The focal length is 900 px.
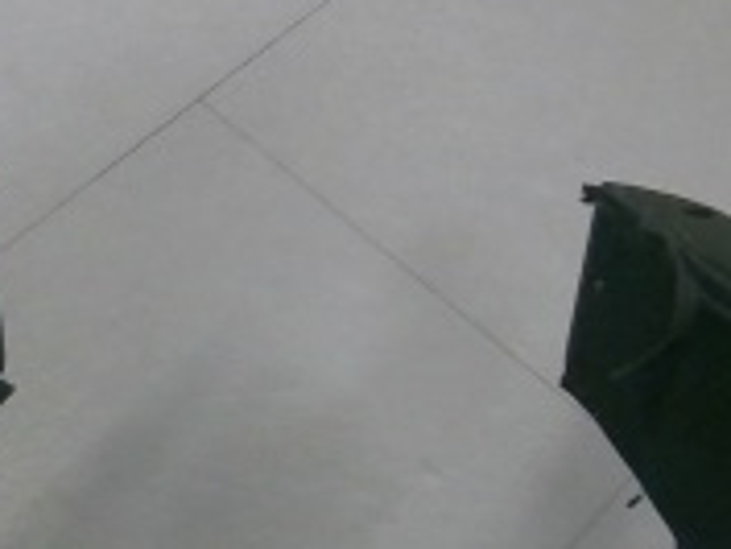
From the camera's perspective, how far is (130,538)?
11.8 cm

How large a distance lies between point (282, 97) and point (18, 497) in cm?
8.2

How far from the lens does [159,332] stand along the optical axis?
135mm

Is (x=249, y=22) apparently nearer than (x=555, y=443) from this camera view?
No

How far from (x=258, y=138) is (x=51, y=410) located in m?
0.06

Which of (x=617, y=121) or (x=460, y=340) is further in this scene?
(x=617, y=121)

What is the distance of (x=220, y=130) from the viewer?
155mm

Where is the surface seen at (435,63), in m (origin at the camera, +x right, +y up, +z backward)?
(0.012, 0.037, -0.165)

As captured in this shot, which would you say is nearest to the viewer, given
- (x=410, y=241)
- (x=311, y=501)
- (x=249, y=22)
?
(x=311, y=501)

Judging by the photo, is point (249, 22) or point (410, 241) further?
point (249, 22)

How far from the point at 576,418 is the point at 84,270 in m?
0.08

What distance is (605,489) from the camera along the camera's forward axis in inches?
5.06

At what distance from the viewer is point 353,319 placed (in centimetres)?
13.9

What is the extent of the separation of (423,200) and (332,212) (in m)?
0.01

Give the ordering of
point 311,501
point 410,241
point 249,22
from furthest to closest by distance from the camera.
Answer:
point 249,22, point 410,241, point 311,501

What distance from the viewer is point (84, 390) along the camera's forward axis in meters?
0.13

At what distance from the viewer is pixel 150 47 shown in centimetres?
16.4

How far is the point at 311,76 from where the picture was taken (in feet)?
0.53

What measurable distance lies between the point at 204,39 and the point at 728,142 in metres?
0.09

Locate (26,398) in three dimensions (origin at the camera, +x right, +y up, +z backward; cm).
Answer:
(-5.1, -1.8, -12.7)

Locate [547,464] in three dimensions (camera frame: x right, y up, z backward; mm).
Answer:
(25, -27, -130)

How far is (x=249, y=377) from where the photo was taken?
0.13m

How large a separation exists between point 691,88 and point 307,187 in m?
0.07
